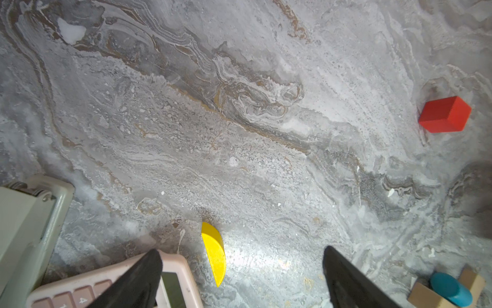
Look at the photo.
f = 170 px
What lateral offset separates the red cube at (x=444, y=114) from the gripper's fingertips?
24.2 centimeters to the right, more or less.
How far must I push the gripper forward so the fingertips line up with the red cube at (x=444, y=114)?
Roughly 14.2 centimeters.
